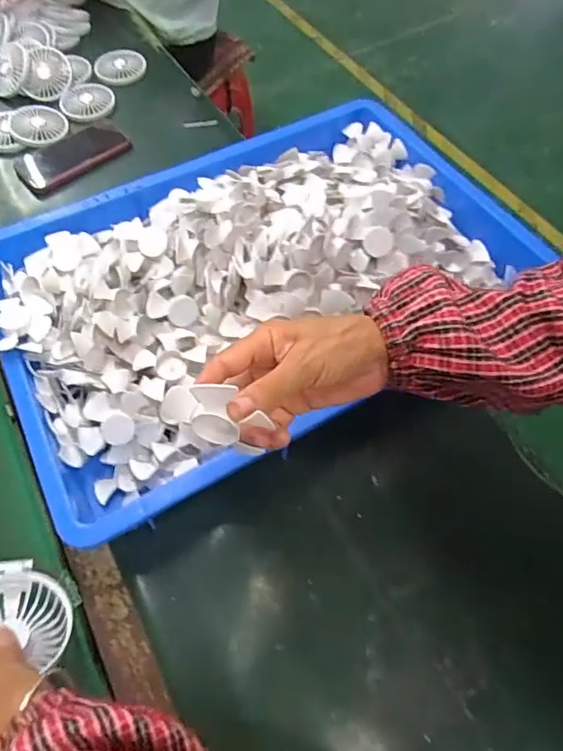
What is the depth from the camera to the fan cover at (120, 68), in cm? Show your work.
Edges: (93, 67), (147, 67)
Real size across the line of sight ≈ 9.7 cm
Apparent size = 147 - 93 = 54 px
Focal length ≈ 530 px
Distance = focal length · real size / apparent size = 530 · 9.7 / 54 = 95.2 cm
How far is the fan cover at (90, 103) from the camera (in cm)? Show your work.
Edges: (58, 103), (115, 103)
Real size across the line of sight ≈ 9.6 cm
Apparent size = 115 - 58 = 57 px
Distance = focal length · real size / apparent size = 530 · 9.6 / 57 = 89.3 cm
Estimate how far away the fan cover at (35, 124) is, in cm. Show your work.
Edges: (10, 125), (69, 125)
Real size across the line of sight ≈ 9.4 cm
Apparent size = 69 - 10 = 59 px
Distance = focal length · real size / apparent size = 530 · 9.4 / 59 = 84.4 cm
